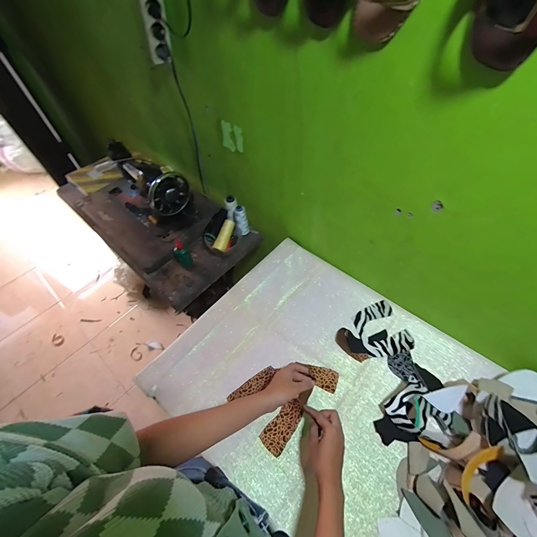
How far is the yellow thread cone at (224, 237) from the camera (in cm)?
88.1
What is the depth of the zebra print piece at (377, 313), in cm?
71.7
